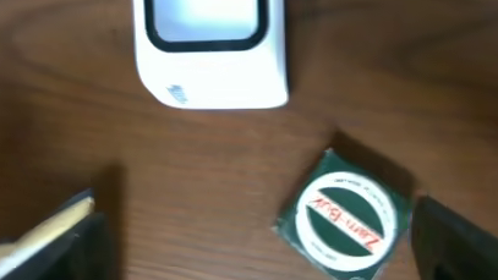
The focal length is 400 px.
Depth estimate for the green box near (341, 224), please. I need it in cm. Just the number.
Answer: 23.0
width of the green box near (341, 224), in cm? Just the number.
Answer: 6.0
